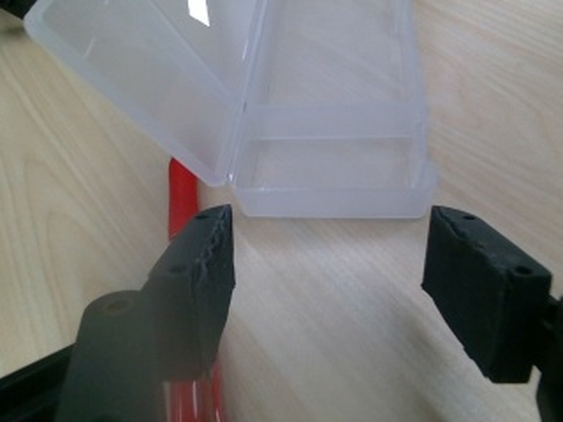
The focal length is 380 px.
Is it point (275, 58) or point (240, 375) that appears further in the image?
point (275, 58)

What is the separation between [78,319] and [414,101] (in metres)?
0.165

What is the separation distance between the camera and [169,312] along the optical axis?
0.070m

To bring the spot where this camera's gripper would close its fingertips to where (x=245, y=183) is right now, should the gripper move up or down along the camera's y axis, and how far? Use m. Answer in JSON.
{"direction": "up", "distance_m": 0.020}

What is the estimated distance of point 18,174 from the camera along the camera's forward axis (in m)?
0.185

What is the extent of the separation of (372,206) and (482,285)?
0.067m

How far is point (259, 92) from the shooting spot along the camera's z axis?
0.191m

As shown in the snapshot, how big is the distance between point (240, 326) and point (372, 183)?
0.075 meters

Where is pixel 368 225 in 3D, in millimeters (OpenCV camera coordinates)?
(33, 6, 143)

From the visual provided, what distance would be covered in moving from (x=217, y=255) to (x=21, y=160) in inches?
6.24

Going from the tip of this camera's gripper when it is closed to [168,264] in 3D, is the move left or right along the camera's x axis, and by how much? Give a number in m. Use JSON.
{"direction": "left", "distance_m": 0.035}

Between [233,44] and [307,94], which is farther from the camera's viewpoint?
[233,44]

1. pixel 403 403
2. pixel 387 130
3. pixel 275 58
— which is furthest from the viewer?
pixel 275 58

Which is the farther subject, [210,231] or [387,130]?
[387,130]

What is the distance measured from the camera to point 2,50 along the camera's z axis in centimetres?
24.8

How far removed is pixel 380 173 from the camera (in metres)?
0.155

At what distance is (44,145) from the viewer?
7.65 inches

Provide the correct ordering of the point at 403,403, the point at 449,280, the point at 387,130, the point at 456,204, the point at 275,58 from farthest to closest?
the point at 275,58
the point at 387,130
the point at 456,204
the point at 403,403
the point at 449,280

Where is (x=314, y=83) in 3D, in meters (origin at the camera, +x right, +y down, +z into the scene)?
(0.016, -0.064, 0.190)

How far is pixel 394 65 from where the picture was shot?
18.9 cm

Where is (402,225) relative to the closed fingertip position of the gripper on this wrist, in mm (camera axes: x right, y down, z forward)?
(32, -3, 29)

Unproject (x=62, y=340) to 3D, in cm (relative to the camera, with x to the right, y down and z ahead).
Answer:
(-7.7, 4.6, 13.7)

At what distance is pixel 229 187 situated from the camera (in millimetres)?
163

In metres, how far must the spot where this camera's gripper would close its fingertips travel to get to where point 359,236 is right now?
0.034

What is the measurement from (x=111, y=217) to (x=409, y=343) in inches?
4.99

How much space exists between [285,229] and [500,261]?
8.8 centimetres

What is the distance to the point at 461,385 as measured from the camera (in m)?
0.111
